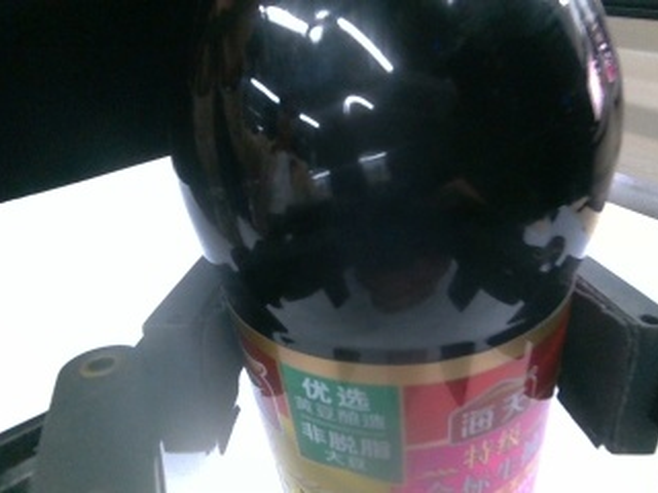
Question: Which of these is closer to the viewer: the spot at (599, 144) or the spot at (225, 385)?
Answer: Of the spot at (599, 144) and the spot at (225, 385), nearest the camera position is the spot at (599, 144).

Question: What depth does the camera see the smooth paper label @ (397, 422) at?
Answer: Looking through the camera, the smooth paper label @ (397, 422) is about 6.7 centimetres away.

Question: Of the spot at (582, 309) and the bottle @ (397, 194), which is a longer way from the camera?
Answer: From the camera's viewpoint, the farther of the spot at (582, 309) and the bottle @ (397, 194) is the spot at (582, 309).

